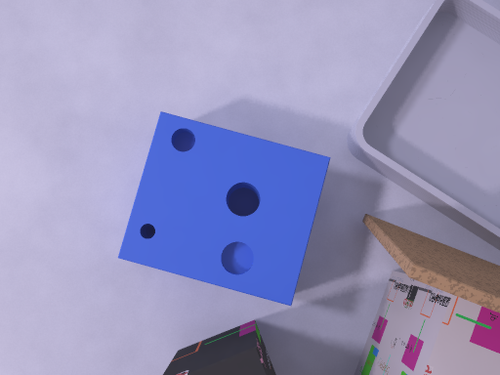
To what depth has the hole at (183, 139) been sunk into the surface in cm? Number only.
1
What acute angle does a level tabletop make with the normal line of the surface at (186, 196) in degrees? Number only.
90
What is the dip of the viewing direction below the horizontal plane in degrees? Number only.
85
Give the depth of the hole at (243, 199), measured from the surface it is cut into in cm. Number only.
3
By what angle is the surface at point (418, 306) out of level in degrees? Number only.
90
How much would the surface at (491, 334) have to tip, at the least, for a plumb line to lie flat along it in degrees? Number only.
90
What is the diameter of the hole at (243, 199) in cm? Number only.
2
